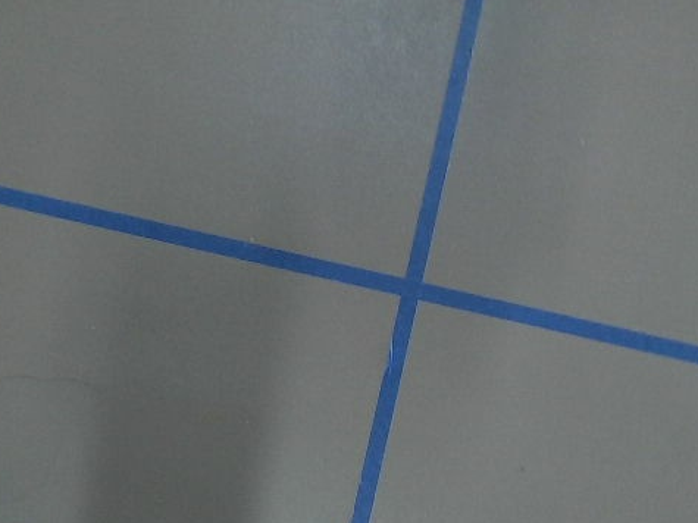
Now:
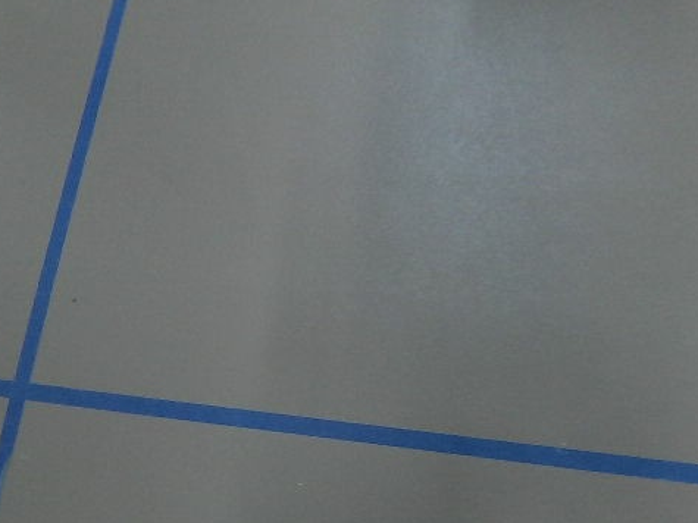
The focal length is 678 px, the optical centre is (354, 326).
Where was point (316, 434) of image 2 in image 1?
[13, 204]
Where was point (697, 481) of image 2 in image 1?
[363, 284]
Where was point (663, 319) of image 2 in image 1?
[363, 133]
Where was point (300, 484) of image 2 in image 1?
out of view
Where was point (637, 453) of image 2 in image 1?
[315, 254]
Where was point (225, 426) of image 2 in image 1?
out of view
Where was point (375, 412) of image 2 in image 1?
[75, 189]
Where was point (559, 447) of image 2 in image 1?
[245, 241]
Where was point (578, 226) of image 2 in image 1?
[301, 31]
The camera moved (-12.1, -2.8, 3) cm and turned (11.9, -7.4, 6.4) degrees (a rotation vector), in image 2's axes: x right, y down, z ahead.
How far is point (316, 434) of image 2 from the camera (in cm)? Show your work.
Same point in image 1: (13, 204)
Lens distortion: small
With the camera's turn undone = (13, 204) rotated by (-11.9, 7.4, -6.4) degrees = (116, 380)
Parallax in x = 116 - 316 = -200 px
Pixels from centre = 116 - 354 = -238 px
Depth = (focal length * move right - pixels from centre * move ahead) / parallax = (678 * (-12.1) - (-238) * 3) / (-200) = (-8203.8 - (-714)) / (-200) = -7489.8 / (-200) = 37.4 cm
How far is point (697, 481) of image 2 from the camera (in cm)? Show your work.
Same point in image 1: (363, 284)
Lens distortion: small
With the camera's turn undone = (363, 284) rotated by (-11.9, 7.4, -6.4) degrees = (455, 420)
Parallax in x = 455 - 697 = -242 px
Pixels from centre = 455 - 354 = 101 px
Depth = (focal length * move right - pixels from centre * move ahead) / parallax = (678 * (-12.1) - 101 * 3) / (-242) = (-8203.8 - 303) / (-242) = -8506.8 / (-242) = 35.2 cm
